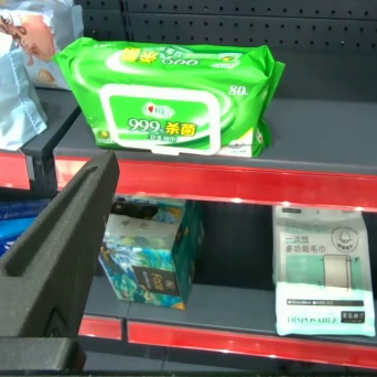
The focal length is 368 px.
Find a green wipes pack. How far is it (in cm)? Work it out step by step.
Location: (171, 96)
Edges: (165, 152), (170, 44)
Size in pixels = √((170 - 165)² + (152 - 44)²) = 108 px
Physical size ≈ 10.4 cm
Distance = focal length · physical size / size in pixels = 368 · 10.4 / 108 = 35.4 cm
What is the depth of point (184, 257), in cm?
63.0
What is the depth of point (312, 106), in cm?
46.9
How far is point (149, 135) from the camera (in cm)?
36.1
